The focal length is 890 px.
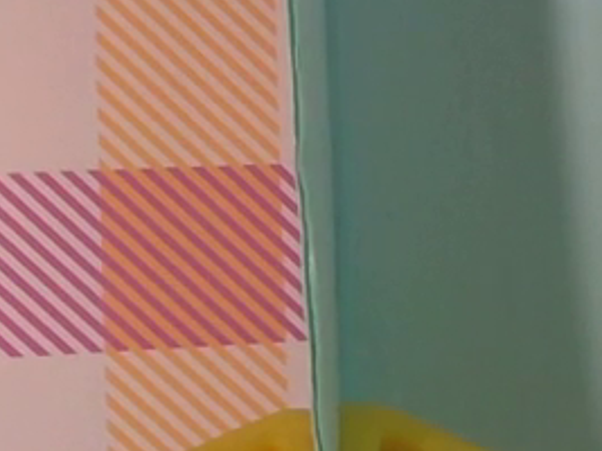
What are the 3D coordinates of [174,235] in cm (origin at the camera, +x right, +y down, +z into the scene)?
(-6.1, 0.4, 43.6)

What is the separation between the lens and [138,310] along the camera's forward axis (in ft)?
1.435

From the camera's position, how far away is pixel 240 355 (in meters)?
0.443

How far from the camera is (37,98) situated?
0.425m

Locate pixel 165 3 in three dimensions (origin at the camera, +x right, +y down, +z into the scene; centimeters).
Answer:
(-6.6, -10.9, 42.7)

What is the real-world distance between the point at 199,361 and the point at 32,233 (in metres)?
0.101

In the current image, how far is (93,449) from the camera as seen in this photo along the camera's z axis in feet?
1.445

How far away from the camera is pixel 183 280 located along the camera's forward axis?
0.438 meters

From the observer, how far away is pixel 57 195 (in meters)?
0.430

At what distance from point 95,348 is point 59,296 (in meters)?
0.030

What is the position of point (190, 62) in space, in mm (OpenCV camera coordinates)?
(-54, -80, 430)

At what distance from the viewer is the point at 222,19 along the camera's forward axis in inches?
16.92

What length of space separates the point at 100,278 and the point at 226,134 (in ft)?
0.302

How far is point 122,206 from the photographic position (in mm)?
433

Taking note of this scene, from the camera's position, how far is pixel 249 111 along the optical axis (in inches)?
17.10
